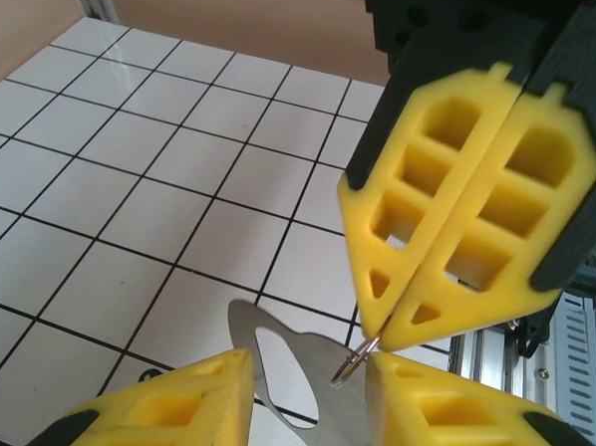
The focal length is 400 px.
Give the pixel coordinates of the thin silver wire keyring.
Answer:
(352, 363)

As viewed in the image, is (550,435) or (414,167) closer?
(550,435)

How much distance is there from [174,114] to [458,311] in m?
0.56

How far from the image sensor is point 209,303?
40.6 cm

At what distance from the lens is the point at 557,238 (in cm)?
7.5

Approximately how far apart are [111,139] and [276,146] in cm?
22.5

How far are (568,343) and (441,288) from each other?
1.330 ft

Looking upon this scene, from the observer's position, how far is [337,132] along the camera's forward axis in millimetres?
556

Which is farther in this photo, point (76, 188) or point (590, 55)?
point (76, 188)

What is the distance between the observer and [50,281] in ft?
1.36

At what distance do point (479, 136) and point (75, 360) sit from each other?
0.41 metres

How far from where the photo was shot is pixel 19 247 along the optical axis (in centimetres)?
43.7

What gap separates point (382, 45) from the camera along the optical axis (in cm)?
12.6

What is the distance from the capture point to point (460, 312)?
82 millimetres

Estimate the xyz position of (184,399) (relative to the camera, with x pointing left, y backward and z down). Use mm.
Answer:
(21, -72, 33)

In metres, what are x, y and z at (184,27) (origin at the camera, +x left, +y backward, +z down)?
(0.209, -0.728, -0.361)

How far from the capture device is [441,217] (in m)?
0.08

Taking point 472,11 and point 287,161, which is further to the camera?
point 287,161
